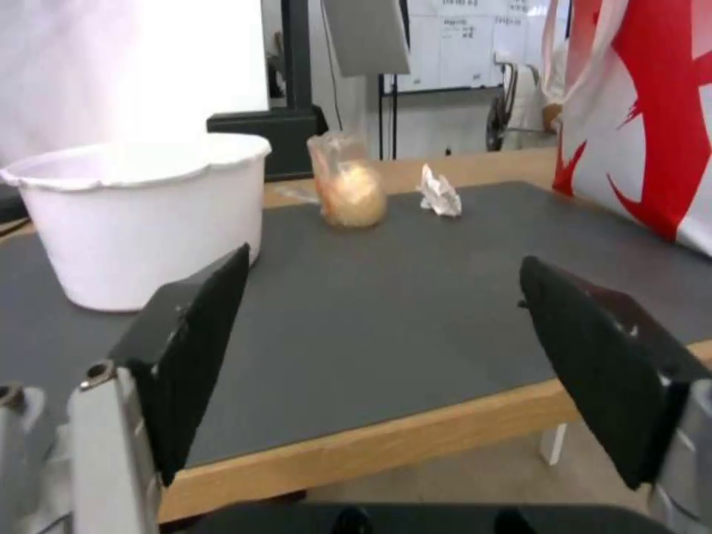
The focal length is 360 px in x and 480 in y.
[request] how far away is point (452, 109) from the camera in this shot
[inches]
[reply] 135 in
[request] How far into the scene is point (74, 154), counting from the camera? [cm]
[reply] 39 cm
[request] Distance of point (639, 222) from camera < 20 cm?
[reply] no
